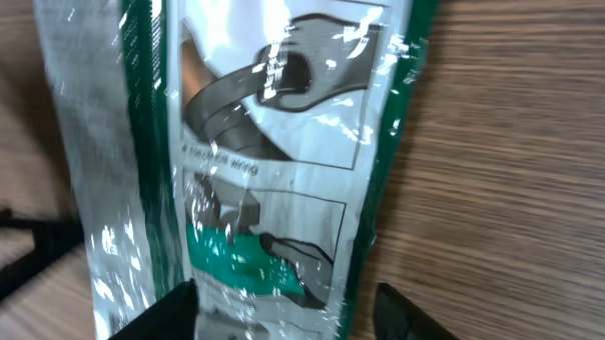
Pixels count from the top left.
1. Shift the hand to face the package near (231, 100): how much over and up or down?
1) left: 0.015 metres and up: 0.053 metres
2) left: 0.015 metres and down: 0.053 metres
1
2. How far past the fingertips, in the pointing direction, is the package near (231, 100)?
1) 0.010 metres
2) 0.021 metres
2
